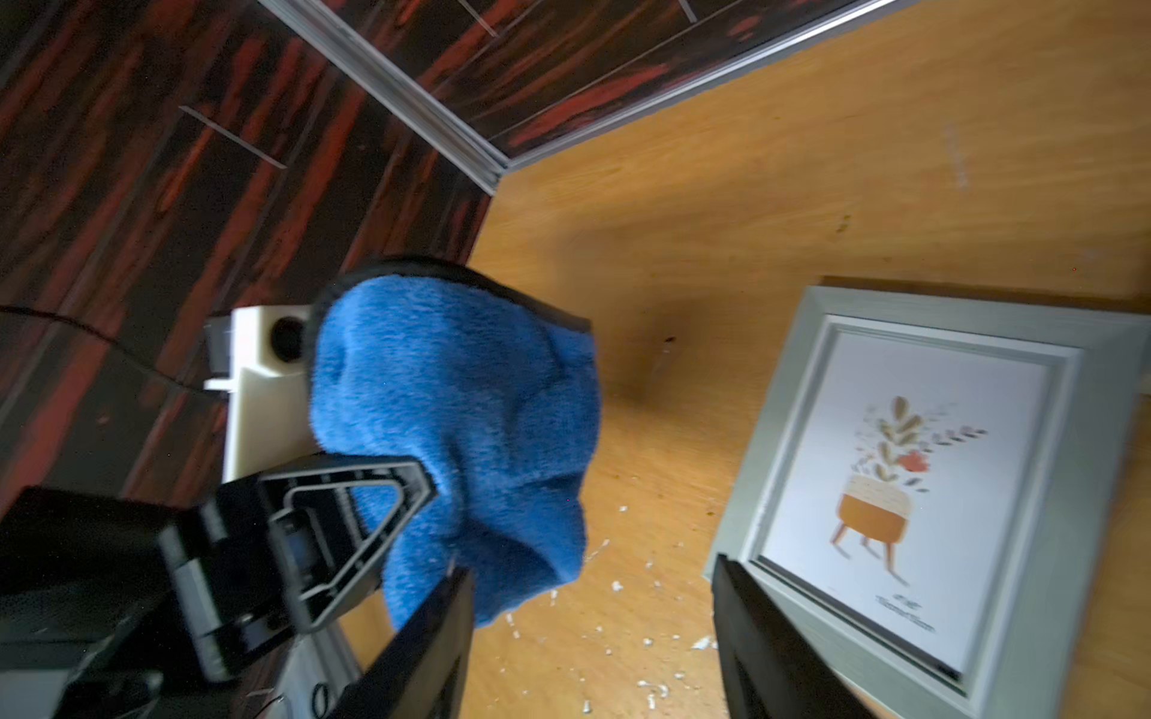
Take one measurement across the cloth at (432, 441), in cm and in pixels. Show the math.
Actual size: about 11.3 cm
Endpoints: (322, 447), (599, 434)
Size in the image = sqrt((599 - 322)^2 + (447 - 434)^2) = 277 px
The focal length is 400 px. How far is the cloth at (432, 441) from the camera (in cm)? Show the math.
Depth = focal length * actual size / size in the image = 400 * 11.3 / 277 = 16.3 cm
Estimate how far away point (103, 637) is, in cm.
19.1
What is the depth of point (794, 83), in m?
0.36
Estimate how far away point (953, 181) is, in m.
0.25
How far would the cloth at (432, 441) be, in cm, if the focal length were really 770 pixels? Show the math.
Depth = focal length * actual size / size in the image = 770 * 11.3 / 277 = 31.4 cm
